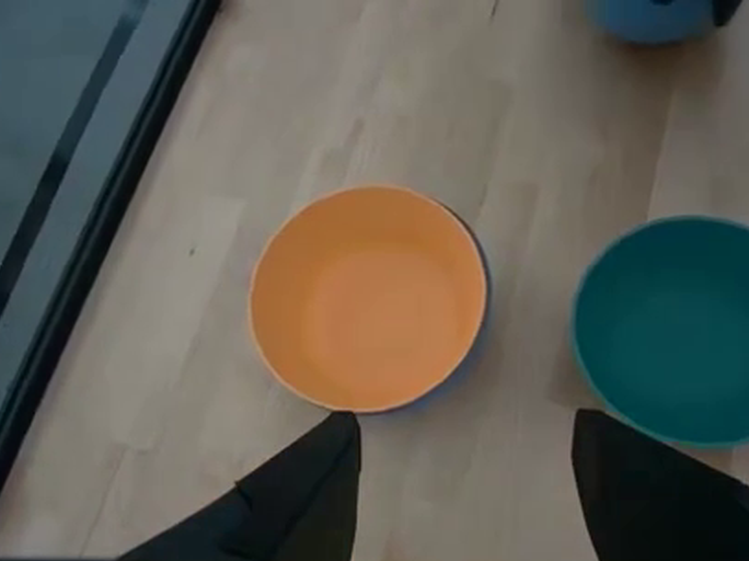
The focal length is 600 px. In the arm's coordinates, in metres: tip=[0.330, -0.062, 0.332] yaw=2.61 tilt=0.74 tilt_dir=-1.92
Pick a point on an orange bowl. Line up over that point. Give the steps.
Orange bowl: pixel (370, 278)
Going straight down, the gripper lands at: (516, 539)
Gap right in the image ≈ -0.095 m
Gap up in the image ≈ 0.184 m
Image right, in the arm's axes = (cos(yaw), sin(yaw)) = (cos(2.61), sin(2.61)) = (-0.862, 0.507)
Image up, in the arm's axes = (-sin(yaw), cos(yaw)) = (-0.507, -0.862)
Move = gap right × image right + gap up × image up = -0.095 × (-0.862, 0.507) + 0.184 × (-0.507, -0.862) = (-0.011, -0.207) m
Goal = tip + move = (0.330, -0.062) + (-0.011, -0.207) = (0.319, -0.269) m
Distance to move = √((-0.011)² + (-0.207)²) = 0.207 m
Lined up before moving (within 0.02 m)? 0.207 ≥ 0.02, so no
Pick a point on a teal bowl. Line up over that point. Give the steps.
Teal bowl: pixel (702, 320)
Going straight down, the gripper lands at: (516, 539)
Gap right in the image ≈ 0.138 m
Gap up in the image ≈ 0.140 m
Image right, in the arm's axes = (cos(yaw), sin(yaw)) = (cos(2.61), sin(2.61)) = (-0.862, 0.507)
Image up, in the arm's axes = (-sin(yaw), cos(yaw)) = (-0.507, -0.862)
Move = gap right × image right + gap up × image up = 0.138 × (-0.862, 0.507) + 0.140 × (-0.507, -0.862) = (-0.190, -0.051) m
Goal = tip + move = (0.330, -0.062) + (-0.190, -0.051) = (0.140, -0.113) m
Distance to move = √((-0.190)² + (-0.051)²) = 0.197 m
Lined up before moving (within 0.02 m)? 0.197 ≥ 0.02, so no
